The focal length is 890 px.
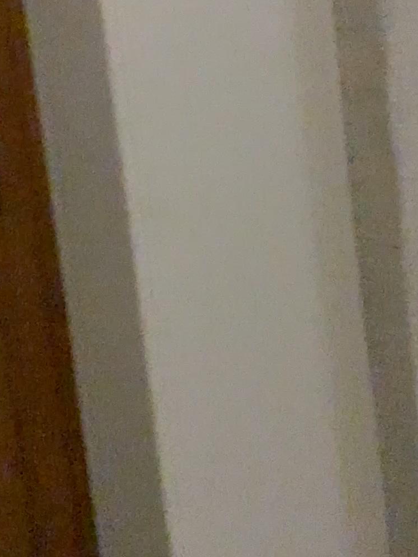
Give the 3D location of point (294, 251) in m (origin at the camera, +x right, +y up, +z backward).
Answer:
(0.16, 0.05, -1.64)

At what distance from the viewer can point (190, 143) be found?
4.81 feet

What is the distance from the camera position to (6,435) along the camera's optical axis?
159cm

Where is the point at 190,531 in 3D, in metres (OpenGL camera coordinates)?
(-0.03, -0.42, -1.54)

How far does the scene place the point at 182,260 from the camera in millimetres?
1479

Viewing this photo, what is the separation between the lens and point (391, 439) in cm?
171

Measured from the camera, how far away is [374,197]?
161 cm

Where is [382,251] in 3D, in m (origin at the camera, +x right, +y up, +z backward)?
(0.32, 0.05, -1.63)

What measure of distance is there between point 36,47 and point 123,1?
196mm

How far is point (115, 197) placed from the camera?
1.39 m

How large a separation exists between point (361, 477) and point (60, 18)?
104 centimetres

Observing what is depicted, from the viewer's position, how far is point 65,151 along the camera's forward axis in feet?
4.76

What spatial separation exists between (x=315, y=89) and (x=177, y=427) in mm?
654

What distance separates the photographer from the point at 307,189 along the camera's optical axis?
1.64 m

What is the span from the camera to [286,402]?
1.66 meters
